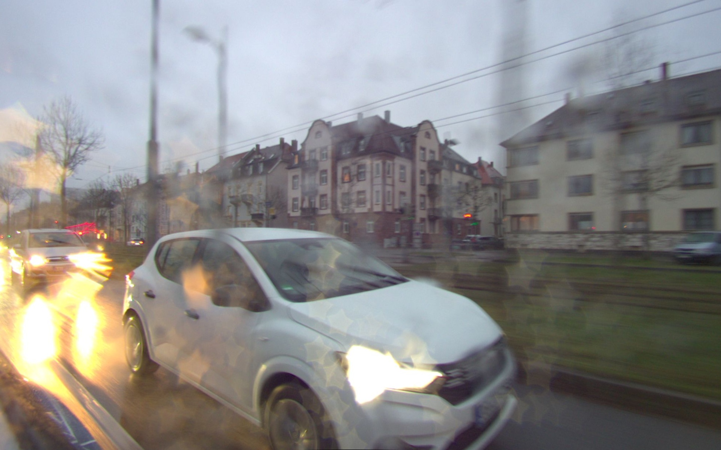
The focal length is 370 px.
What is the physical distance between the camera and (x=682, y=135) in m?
28.2

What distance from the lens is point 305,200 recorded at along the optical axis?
55925 millimetres

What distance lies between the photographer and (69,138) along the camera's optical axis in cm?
2274

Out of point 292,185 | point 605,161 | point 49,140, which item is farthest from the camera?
point 292,185

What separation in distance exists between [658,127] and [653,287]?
2680cm

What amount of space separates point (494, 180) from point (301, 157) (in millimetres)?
39544

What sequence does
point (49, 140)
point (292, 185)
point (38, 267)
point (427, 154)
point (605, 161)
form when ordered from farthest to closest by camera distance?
point (292, 185) > point (427, 154) > point (605, 161) > point (49, 140) > point (38, 267)

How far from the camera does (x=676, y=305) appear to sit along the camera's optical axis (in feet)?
22.1

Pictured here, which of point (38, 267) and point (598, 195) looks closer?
point (38, 267)

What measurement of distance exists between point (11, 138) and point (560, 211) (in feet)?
130

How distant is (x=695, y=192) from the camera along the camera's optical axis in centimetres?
2748

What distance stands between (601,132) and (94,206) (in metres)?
64.7

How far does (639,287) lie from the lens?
365 inches

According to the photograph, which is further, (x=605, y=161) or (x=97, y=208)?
(x=97, y=208)

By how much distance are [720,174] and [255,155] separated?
6687 cm

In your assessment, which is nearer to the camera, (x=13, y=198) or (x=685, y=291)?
(x=685, y=291)

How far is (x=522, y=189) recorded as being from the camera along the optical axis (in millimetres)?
39224

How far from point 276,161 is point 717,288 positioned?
61392 mm

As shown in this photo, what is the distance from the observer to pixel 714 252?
61.4 feet

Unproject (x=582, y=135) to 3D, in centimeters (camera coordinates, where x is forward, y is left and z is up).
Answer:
(3241, -1966, 741)

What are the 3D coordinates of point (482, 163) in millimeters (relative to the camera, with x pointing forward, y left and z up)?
(79283, -26973, 12415)

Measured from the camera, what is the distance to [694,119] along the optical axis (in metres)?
27.7

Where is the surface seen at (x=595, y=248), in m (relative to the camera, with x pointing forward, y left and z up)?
(31.46, -20.23, -2.00)
